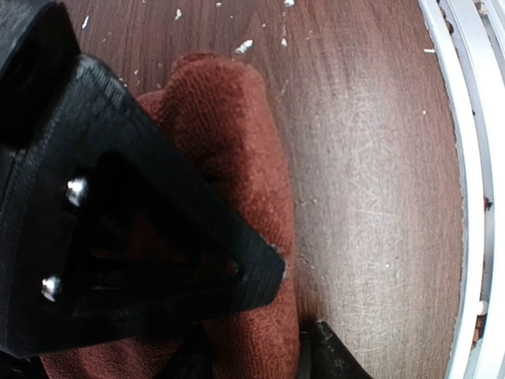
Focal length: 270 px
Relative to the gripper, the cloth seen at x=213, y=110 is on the left.
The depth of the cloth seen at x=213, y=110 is 8 cm.
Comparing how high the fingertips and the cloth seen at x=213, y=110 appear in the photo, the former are lower.
